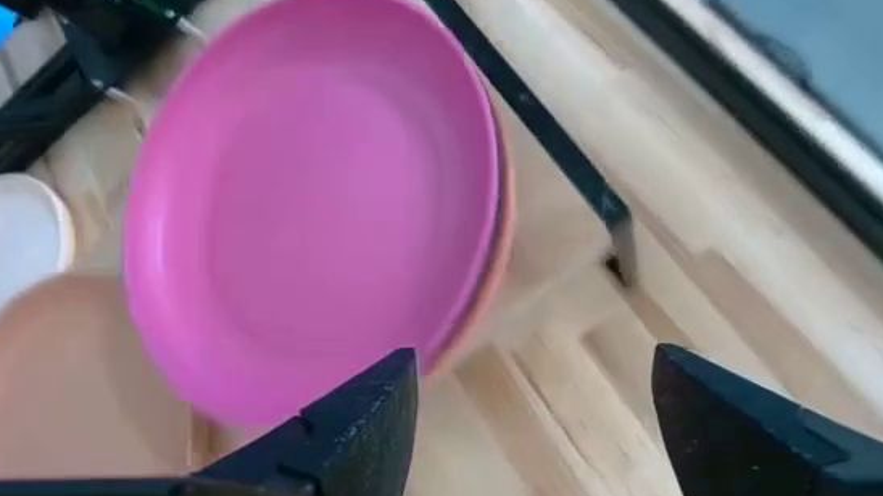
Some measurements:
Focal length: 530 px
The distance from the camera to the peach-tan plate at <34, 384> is 0.321 m.
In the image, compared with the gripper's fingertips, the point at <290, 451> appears lower.
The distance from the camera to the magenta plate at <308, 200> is 0.248 m.
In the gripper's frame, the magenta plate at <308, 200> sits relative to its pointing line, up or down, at 0.003 m up.
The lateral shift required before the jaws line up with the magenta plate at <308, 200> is 0.096 m left.
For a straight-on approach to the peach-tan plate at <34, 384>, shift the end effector 0.291 m left and 0.118 m down.
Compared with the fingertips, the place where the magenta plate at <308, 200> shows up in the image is higher.
